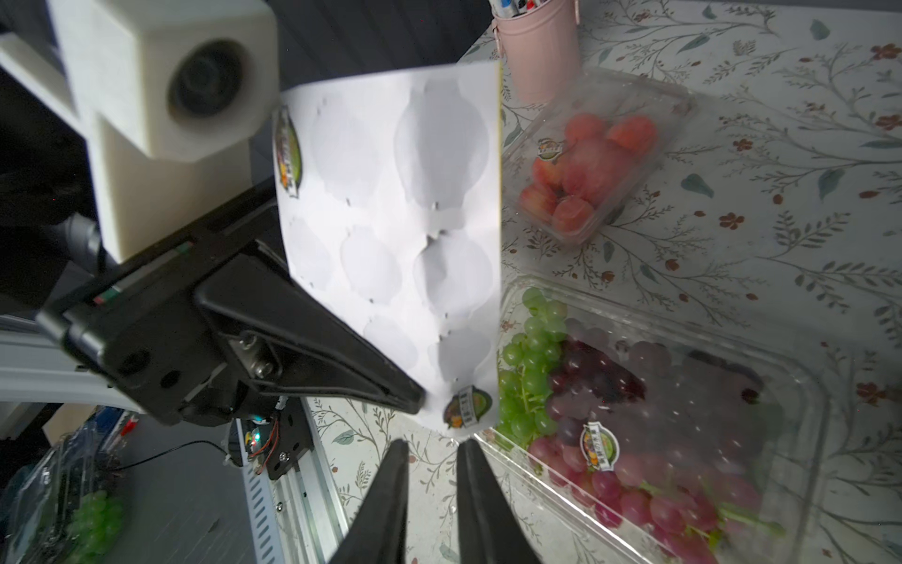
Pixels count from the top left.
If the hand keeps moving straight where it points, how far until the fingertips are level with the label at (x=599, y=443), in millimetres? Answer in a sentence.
Along the tool axis, the label at (x=599, y=443) sits beyond the tool tip by 66 mm.
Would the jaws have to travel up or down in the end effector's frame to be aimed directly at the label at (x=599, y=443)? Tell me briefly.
Move the gripper down.
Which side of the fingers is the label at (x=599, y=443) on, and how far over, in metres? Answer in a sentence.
The arm's lateral step to align the jaws with the label at (x=599, y=443) is 0.096 m right.
